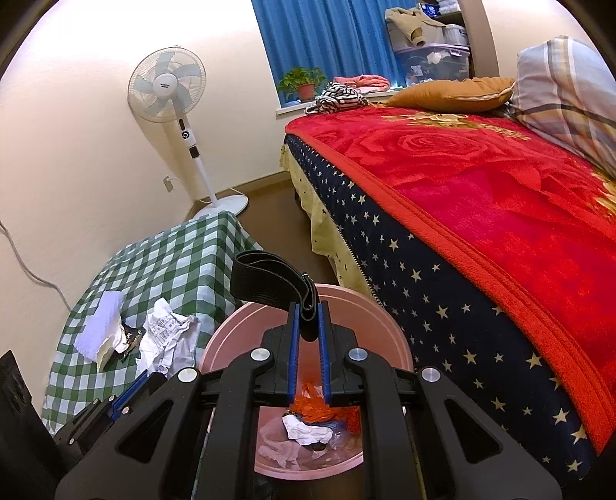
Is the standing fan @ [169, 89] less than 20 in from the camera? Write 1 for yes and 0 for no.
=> 0
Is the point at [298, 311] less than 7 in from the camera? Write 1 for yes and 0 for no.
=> 1
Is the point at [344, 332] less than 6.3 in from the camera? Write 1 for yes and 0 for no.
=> 1
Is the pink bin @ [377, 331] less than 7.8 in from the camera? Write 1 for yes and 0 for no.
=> 0
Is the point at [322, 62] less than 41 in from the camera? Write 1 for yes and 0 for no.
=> 0
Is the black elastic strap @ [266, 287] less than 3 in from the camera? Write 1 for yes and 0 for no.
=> 0
